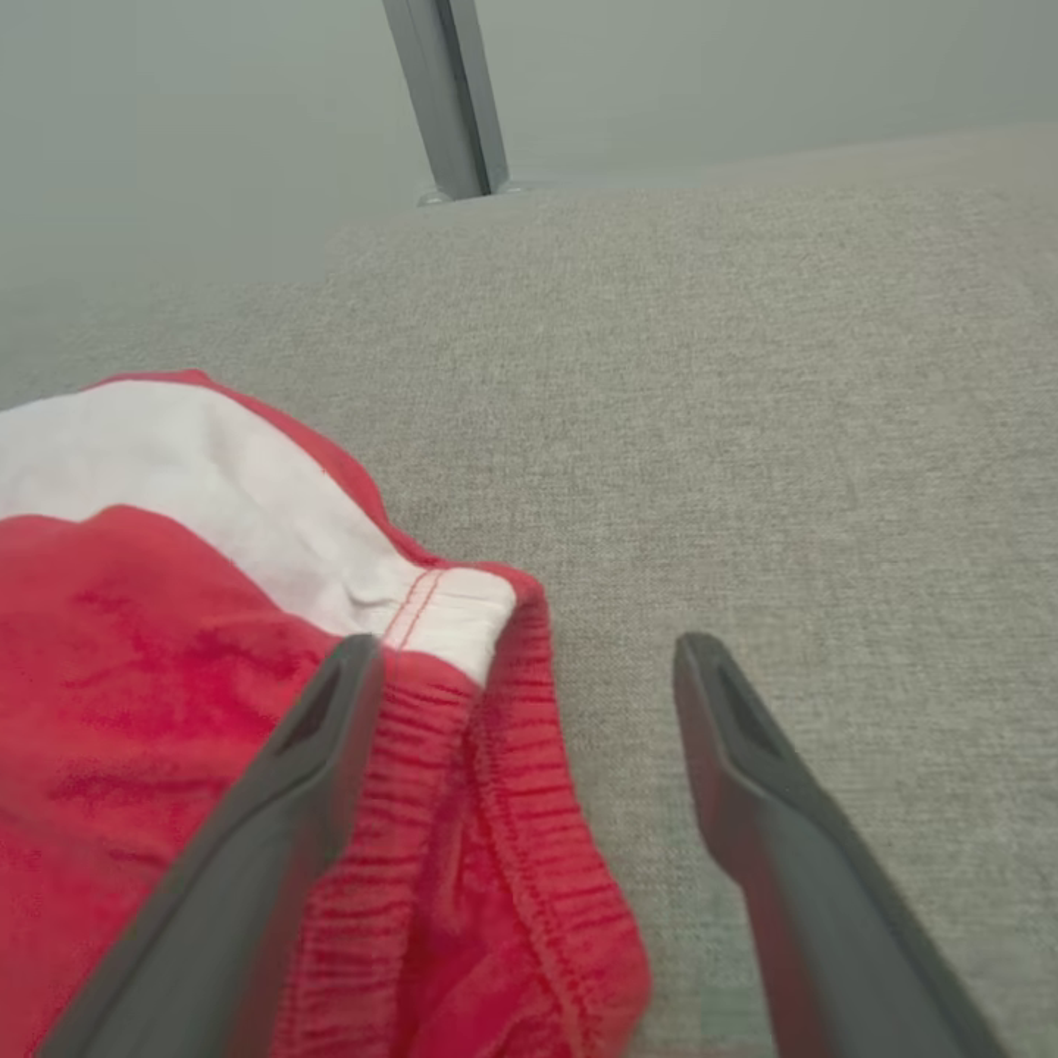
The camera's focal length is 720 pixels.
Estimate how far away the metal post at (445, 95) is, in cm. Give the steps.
Real size ≈ 6.6 cm
Opposite edges: (412, 104), (490, 83)
Apparent size = √((490 − 412)² + (104 − 83)²) = 81 px
Depth = focal length × real size ÷ apparent size = 720 × 6.6 ÷ 81 = 58.7 cm
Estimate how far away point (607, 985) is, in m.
0.112
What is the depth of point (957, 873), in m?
0.117
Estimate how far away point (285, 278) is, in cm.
29.8
